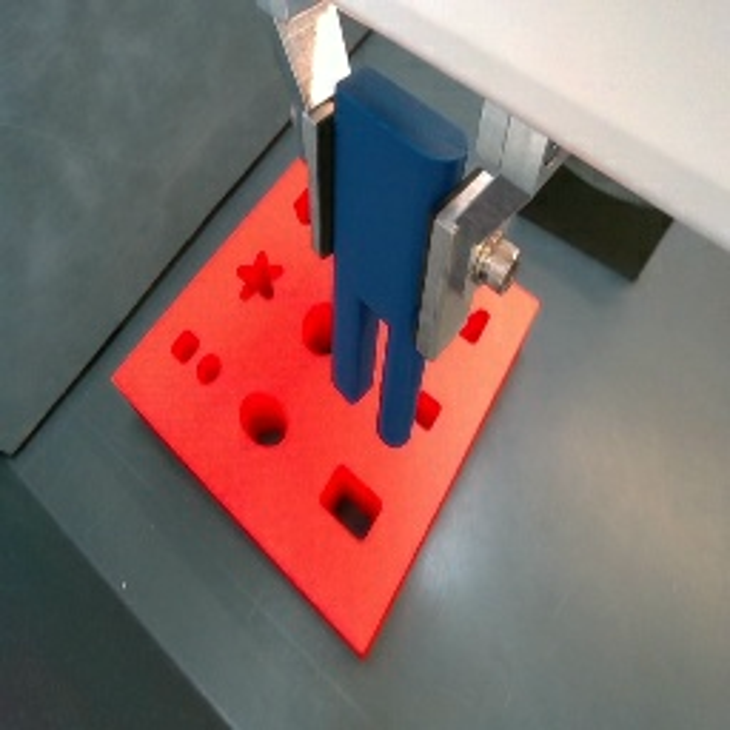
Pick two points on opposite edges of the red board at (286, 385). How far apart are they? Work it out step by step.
True span ≈ 23.2 cm
Opposite edges: (163, 317), (452, 478)
Span in the image = sqrt((452 - 163)^2 + (478 - 317)^2) = 331 px
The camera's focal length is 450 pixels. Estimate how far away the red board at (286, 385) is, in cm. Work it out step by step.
Distance = focal length * true span / span in the image = 450 * 23.2 / 331 = 31.5 cm
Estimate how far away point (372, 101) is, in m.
0.118
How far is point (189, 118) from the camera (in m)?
0.421
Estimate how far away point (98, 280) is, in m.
0.380
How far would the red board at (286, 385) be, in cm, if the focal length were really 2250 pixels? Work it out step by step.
Distance = focal length * true span / span in the image = 2250 * 23.2 / 331 = 157.7 cm
